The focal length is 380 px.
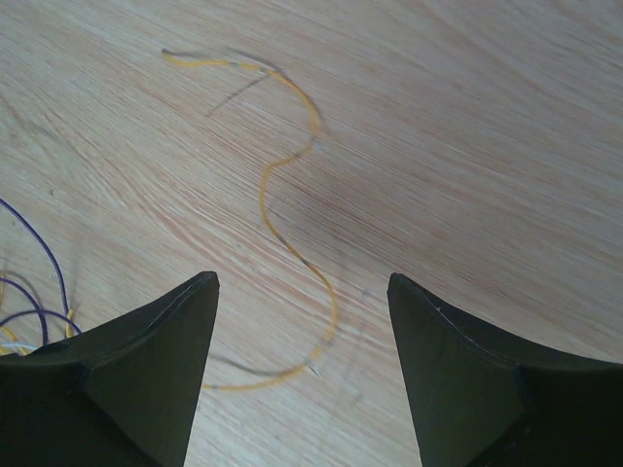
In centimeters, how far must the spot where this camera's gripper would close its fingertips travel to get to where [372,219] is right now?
5.0

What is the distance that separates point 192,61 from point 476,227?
15.8 cm

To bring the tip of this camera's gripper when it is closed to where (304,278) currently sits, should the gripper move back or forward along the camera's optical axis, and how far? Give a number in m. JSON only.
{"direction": "forward", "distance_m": 0.030}

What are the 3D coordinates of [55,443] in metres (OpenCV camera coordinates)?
(-0.039, 0.035, 0.061)

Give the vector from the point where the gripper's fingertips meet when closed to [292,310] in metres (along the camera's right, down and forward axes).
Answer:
(0.002, 0.020, 0.031)

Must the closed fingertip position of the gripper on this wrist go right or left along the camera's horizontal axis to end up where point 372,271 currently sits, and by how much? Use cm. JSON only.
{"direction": "right", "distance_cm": 3.9}

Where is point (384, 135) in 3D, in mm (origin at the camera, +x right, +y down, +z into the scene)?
(38, -43, 170)

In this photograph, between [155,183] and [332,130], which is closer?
[332,130]

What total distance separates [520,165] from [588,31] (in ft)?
0.197

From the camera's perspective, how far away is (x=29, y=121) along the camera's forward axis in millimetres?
213

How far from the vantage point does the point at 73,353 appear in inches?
2.78

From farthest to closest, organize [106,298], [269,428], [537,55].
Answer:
[106,298] → [269,428] → [537,55]

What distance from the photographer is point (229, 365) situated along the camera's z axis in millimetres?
187

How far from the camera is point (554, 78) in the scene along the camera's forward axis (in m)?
0.154

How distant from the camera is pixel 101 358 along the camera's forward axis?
70mm

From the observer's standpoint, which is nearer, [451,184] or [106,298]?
[451,184]

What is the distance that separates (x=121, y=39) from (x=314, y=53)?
0.104 m

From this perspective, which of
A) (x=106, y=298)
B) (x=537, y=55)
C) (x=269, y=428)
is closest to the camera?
(x=537, y=55)

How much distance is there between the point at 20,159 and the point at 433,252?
22.6cm

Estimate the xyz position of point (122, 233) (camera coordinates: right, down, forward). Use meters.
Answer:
(-0.093, 0.002, 0.200)

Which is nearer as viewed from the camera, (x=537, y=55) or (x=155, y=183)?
(x=537, y=55)

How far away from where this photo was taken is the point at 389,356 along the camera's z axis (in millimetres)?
170

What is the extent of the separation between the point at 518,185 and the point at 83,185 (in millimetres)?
216

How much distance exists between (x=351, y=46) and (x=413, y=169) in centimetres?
6.4

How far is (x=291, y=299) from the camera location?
180 mm

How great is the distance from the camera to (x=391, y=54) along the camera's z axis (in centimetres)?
16.9

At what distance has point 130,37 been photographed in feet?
0.651
